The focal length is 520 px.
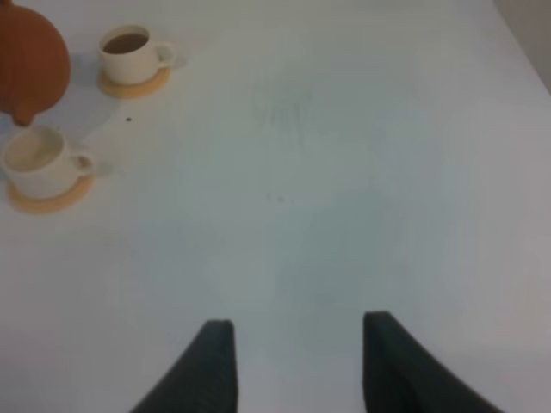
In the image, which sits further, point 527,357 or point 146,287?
point 146,287

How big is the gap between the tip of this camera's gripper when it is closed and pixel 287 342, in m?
0.232

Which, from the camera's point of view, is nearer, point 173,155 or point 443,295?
point 443,295

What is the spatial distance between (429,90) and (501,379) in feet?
1.397

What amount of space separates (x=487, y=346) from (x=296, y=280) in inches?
10.59

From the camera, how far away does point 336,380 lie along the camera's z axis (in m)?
0.328

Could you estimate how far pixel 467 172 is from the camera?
0.428 meters

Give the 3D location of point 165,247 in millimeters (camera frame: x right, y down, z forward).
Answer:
(-83, 30, 392)

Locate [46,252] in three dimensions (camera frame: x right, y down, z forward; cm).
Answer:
(-17.1, 3.4, 39.2)

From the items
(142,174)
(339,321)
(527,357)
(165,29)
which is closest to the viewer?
(527,357)

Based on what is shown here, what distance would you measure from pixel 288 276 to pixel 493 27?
0.362 metres

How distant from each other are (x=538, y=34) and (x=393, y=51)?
0.458ft

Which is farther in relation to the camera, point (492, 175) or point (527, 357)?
point (492, 175)

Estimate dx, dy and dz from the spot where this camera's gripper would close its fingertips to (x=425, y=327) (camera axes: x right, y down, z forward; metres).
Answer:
(0.095, 0.049, 0.228)

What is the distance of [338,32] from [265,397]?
0.380m

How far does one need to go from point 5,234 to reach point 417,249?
309 mm

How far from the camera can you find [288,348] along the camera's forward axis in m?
0.341

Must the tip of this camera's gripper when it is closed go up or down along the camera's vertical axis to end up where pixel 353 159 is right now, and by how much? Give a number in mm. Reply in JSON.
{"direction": "up", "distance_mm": 70}

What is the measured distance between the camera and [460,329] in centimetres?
34.7

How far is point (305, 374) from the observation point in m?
0.331

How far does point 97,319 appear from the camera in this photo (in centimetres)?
35.8

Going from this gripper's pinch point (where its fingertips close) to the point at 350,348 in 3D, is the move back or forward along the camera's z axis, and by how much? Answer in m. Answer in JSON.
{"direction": "forward", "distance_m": 0.221}

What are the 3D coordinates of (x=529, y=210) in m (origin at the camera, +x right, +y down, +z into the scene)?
(0.192, 0.002, 0.404)

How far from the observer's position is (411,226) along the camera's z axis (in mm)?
397

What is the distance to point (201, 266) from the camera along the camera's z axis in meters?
0.381

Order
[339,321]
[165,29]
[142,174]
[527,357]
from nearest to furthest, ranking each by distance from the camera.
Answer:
1. [527,357]
2. [339,321]
3. [142,174]
4. [165,29]

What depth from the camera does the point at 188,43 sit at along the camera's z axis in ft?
1.776
